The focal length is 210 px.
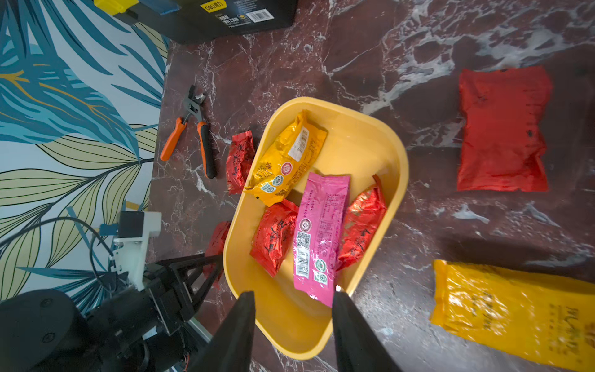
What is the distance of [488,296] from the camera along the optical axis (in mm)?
159

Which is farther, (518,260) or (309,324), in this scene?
(309,324)

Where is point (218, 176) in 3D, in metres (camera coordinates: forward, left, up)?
(0.404, 0.142, 0.011)

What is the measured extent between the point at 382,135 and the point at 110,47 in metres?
0.66

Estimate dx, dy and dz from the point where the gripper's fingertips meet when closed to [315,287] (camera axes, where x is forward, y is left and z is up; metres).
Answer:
(0.144, -0.027, -0.061)

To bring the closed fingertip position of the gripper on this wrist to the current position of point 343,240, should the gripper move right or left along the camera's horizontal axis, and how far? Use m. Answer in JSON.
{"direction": "right", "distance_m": 0.050}

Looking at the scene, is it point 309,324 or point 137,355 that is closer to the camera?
point 309,324

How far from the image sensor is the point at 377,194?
19.3 cm

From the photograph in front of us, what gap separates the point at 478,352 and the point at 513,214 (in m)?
0.12

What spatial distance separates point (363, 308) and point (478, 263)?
0.12 metres

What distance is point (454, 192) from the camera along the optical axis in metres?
0.20

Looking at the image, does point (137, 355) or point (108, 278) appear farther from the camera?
point (108, 278)

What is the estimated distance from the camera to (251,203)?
280 mm

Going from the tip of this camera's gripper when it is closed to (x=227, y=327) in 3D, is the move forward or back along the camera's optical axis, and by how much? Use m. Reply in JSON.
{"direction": "back", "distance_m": 0.023}

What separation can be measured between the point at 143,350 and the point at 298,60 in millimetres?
505

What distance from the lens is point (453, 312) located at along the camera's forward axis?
0.17 m

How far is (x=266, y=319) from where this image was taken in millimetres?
252

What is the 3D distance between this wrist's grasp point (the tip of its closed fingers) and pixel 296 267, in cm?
16.2

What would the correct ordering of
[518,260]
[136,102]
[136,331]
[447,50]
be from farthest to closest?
[136,102] > [136,331] > [447,50] > [518,260]

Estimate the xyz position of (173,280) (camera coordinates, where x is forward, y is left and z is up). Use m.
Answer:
(0.264, 0.149, -0.115)

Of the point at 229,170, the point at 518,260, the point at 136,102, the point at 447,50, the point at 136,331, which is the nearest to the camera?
the point at 518,260

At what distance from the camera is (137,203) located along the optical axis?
60.3 centimetres

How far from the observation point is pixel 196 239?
1.423ft

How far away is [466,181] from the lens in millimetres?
180

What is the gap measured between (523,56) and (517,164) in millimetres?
93

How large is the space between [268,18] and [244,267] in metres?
0.34

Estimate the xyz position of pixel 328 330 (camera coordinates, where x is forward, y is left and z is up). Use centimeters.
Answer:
(19.7, -3.4, -13.0)
